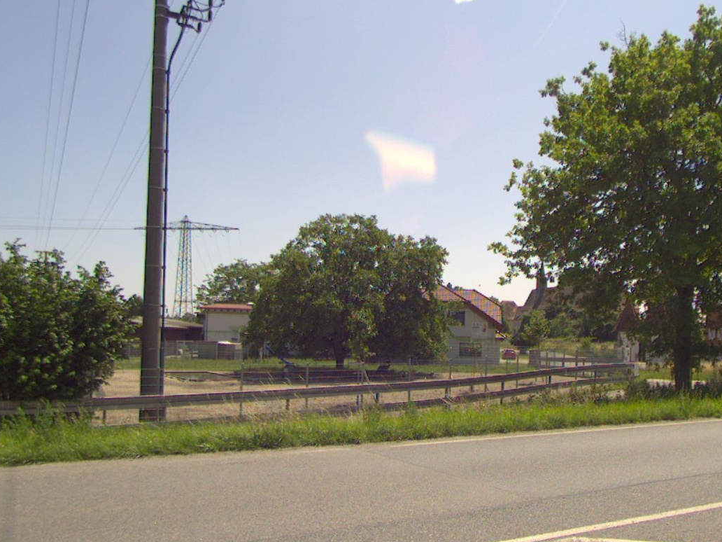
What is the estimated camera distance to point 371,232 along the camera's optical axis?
161 feet

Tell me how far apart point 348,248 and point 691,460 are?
131 feet

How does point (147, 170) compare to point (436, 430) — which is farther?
point (147, 170)

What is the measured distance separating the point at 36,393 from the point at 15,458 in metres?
8.93

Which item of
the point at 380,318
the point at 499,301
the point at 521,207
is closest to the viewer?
the point at 521,207

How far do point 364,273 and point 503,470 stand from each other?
3683 cm

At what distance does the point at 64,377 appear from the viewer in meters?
16.3

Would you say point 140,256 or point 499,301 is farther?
point 499,301

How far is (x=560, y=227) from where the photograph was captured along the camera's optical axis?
24485 mm

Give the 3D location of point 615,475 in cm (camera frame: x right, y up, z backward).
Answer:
(292, -224, -766)

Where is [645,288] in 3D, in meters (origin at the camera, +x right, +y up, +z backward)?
(10.18, -0.59, -24.43)

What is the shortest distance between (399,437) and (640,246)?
45.3 ft

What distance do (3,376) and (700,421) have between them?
14.6 m

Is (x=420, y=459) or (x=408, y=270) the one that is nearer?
(x=420, y=459)

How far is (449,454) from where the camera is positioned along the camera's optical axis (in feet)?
29.0

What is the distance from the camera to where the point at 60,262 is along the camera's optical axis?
18386 millimetres

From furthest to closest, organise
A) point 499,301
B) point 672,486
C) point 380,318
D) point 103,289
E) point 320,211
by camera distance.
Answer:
point 499,301 > point 320,211 > point 380,318 > point 103,289 > point 672,486

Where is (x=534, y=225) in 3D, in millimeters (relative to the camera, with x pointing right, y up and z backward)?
(6562, 1642, -26120)

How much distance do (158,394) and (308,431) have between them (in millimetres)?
9094

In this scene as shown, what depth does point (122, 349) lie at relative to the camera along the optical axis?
1814 centimetres

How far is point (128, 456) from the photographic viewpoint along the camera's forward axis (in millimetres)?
8139

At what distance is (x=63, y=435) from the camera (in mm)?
8296

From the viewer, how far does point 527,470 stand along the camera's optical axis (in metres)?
7.82
